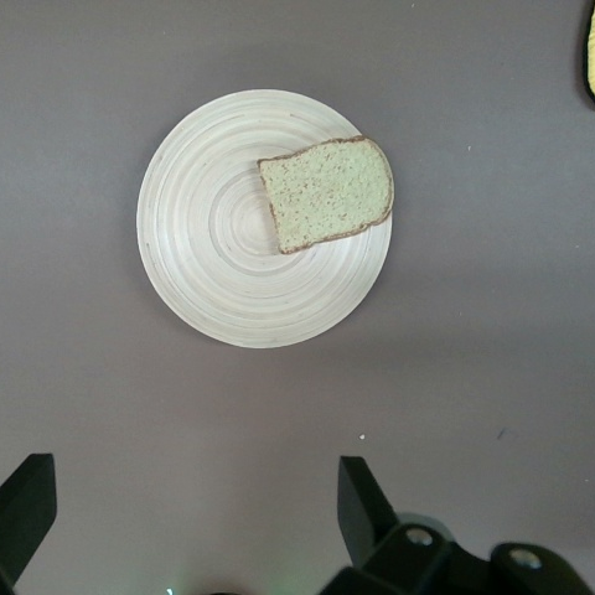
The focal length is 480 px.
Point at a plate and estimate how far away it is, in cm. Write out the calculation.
Location: (207, 244)
Opposite edges: (215, 101), (304, 340)
Span in pixels = sqrt((304 - 215)**2 + (340 - 101)**2) = 255 px
True span ~ 30.3 cm
Depth = focal length * true span / span in pixels = 480 * 30.3 / 255 = 57.0 cm
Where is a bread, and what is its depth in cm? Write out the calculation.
Location: (329, 189)
Opposite edges: (271, 208), (391, 173)
Span in pixels = sqrt((391 - 271)**2 + (208 - 173)**2) = 125 px
True span ~ 14.1 cm
Depth = focal length * true span / span in pixels = 480 * 14.1 / 125 = 54.1 cm
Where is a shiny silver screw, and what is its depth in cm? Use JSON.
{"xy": [522, 557], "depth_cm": 9.5}
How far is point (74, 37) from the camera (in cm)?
57.6
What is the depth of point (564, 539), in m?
0.674
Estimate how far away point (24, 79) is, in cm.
58.5
